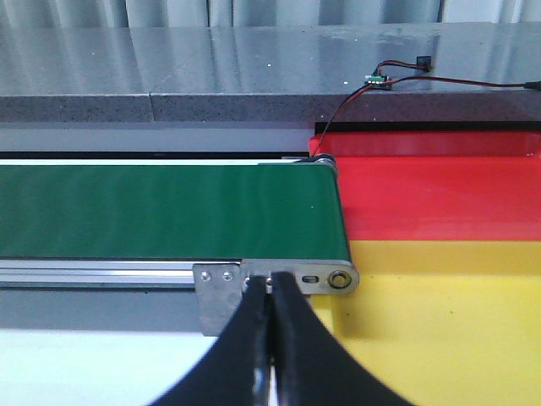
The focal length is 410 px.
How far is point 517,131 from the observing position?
529 mm

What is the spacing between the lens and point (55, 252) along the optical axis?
0.309 metres

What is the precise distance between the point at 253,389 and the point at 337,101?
1.609 ft

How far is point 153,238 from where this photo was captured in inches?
12.49

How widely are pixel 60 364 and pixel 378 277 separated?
26.0 cm

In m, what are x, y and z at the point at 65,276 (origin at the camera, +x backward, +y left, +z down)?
(-0.308, 0.154, 0.060)

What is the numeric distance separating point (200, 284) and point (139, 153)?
0.374 m

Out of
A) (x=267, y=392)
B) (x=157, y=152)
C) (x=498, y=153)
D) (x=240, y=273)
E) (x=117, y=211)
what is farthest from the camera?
(x=157, y=152)

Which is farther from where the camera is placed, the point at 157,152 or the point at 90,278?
the point at 157,152

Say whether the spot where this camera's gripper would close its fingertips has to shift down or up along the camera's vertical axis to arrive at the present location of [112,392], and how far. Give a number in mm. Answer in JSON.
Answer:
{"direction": "down", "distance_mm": 104}

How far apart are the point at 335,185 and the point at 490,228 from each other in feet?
0.566

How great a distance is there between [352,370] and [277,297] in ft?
0.101

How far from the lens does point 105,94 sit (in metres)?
0.554

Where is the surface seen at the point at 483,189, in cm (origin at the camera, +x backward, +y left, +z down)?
(-48.1, -24.2, -0.5)

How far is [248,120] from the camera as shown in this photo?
55.3cm

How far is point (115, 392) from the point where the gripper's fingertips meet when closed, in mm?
226

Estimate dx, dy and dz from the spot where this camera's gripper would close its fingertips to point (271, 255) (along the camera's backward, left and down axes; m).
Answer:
(-0.174, 0.002, 0.012)

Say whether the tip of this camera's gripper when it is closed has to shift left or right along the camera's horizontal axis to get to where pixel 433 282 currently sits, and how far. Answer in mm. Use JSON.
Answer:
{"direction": "right", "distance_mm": 134}

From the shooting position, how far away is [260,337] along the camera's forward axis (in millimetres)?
82

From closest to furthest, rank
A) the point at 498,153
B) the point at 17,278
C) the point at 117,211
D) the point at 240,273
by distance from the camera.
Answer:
the point at 240,273, the point at 17,278, the point at 117,211, the point at 498,153

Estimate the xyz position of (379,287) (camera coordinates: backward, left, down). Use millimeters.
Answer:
(-350, -90, 78)

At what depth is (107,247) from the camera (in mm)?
311

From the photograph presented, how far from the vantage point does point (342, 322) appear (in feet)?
1.049

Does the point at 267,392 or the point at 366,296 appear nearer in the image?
the point at 267,392

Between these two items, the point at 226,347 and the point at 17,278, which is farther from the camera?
the point at 17,278

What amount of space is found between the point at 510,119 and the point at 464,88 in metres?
0.069

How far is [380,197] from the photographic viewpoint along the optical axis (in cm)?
47.7
